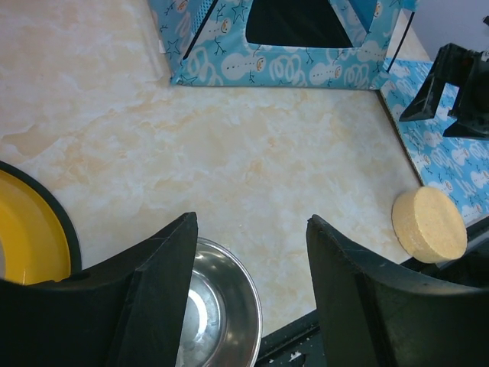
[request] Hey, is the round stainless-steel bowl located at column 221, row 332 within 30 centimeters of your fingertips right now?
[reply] yes
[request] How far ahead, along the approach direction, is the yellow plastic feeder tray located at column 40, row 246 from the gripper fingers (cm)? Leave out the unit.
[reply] 2.3
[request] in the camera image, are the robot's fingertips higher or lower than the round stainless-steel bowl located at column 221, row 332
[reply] higher
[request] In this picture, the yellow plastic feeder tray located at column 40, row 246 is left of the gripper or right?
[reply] left
